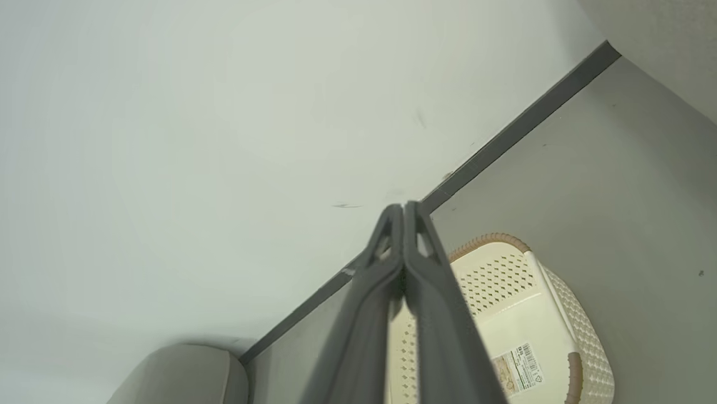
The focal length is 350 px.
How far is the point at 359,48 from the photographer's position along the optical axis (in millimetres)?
509

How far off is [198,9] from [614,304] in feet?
2.027

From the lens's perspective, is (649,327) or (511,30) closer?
(649,327)

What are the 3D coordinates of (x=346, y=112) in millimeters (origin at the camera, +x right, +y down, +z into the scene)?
(-18, -149, 585)

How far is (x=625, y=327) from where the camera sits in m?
0.369

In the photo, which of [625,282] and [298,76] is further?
[298,76]

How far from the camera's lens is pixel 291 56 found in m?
0.508

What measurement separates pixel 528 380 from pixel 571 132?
36.2 cm

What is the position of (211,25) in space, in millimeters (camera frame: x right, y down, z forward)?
(-188, -226, 459)

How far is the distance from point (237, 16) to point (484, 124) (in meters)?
0.428

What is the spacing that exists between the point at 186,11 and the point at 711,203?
25.43 inches

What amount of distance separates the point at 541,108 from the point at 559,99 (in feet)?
0.102

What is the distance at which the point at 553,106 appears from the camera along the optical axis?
0.559 m

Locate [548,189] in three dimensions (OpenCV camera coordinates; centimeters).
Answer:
(28.8, -2.0, 51.2)

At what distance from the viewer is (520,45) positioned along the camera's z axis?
0.514 metres

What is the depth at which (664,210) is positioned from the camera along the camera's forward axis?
1.239 ft

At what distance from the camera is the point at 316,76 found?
1.757 ft

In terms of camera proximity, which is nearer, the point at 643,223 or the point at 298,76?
the point at 643,223

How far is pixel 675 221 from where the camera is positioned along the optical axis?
36.4 cm

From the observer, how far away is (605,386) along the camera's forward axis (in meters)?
0.341

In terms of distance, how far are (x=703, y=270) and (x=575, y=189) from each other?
180mm
